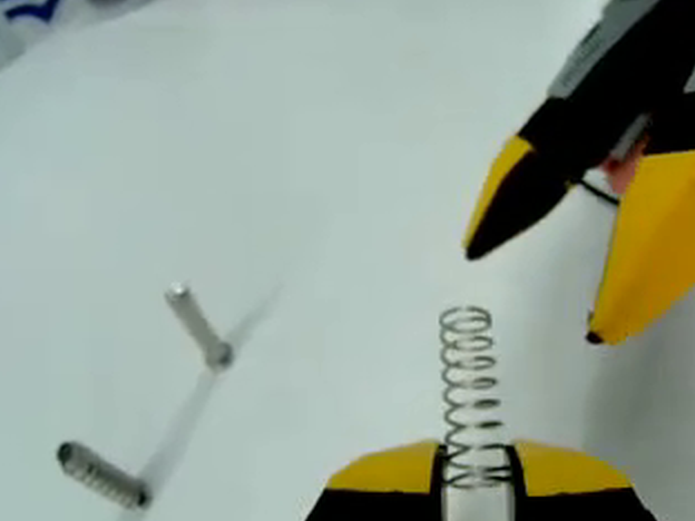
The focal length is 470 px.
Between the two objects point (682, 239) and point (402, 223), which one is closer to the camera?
point (682, 239)

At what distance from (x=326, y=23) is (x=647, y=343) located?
51.2 cm

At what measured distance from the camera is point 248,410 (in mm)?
225

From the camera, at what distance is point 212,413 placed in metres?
0.226

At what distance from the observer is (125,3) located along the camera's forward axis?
0.752m

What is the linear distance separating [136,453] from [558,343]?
225 millimetres

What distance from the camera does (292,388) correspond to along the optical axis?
0.230 meters

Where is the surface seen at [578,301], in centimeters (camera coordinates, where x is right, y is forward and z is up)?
(12.3, 23.4, -2.4)

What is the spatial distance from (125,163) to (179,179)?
0.253 feet

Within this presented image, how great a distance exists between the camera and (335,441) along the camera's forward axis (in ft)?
0.682

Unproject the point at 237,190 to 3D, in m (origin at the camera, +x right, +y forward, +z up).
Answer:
(-0.082, 0.338, 0.049)

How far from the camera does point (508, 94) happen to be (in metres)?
0.380

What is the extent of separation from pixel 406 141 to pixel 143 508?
300 millimetres

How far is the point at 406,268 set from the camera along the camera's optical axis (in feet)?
0.882

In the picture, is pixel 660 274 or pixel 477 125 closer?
pixel 660 274

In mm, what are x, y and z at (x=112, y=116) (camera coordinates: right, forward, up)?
(-266, 457, 145)

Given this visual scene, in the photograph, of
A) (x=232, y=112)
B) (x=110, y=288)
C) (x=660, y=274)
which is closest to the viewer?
(x=660, y=274)

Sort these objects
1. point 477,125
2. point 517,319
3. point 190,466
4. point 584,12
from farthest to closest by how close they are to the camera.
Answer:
point 584,12 > point 477,125 > point 517,319 > point 190,466

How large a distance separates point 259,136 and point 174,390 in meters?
0.223

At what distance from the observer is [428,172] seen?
322 millimetres

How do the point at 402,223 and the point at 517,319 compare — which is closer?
the point at 517,319

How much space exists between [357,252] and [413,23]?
366 mm

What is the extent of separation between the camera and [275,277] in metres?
0.279
